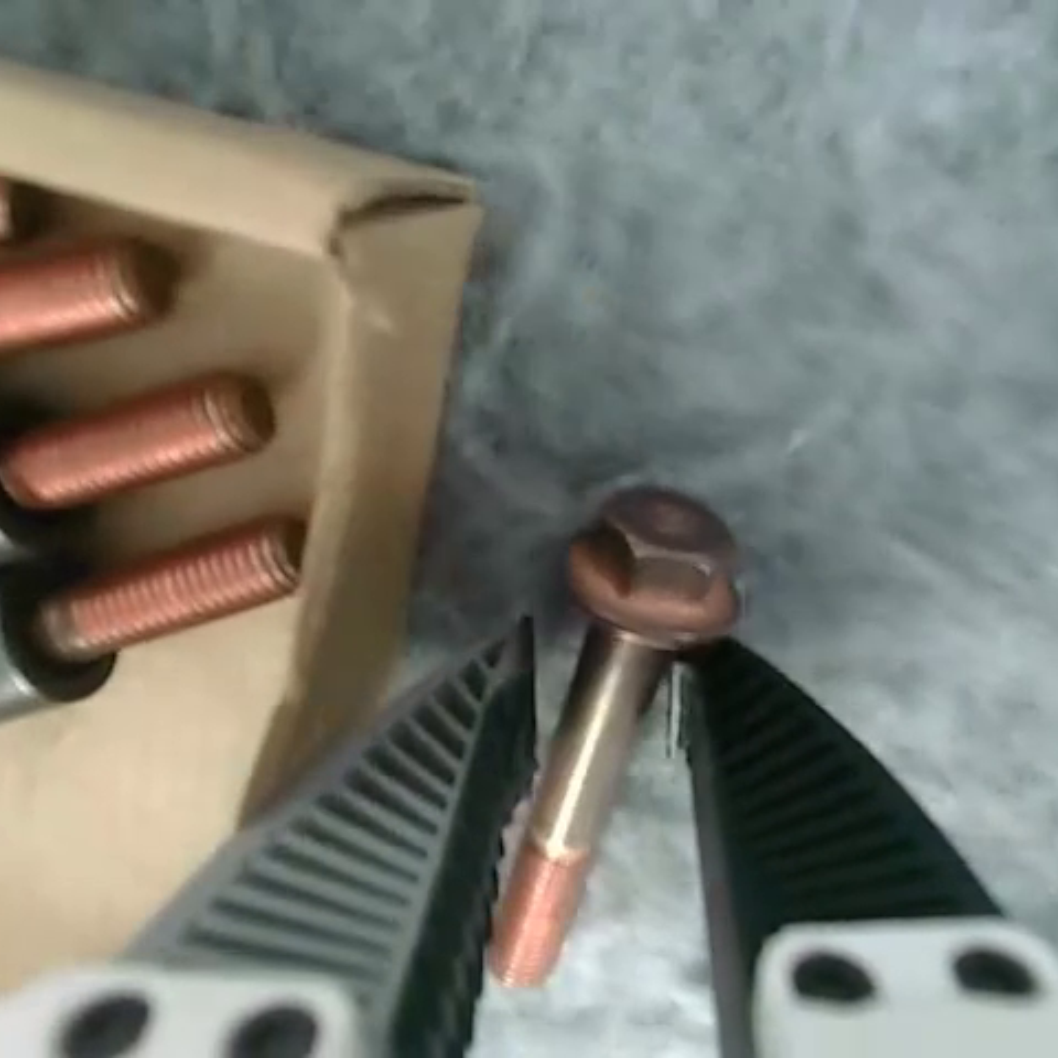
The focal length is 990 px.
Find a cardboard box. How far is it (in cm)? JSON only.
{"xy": [150, 794], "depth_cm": 14.8}
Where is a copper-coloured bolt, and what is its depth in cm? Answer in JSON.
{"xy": [102, 287], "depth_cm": 10.8}
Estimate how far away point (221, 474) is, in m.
0.126
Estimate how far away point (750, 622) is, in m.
0.129
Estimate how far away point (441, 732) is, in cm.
10.4
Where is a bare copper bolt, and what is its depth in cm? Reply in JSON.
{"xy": [210, 419], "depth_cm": 11.2}
